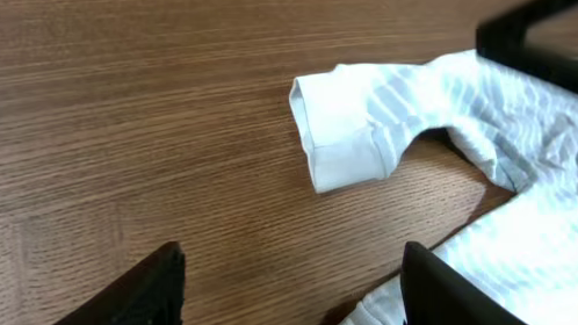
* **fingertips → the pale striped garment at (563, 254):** 22.2 cm.
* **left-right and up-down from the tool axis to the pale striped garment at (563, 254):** Right 16.8 cm, down 10.2 cm.
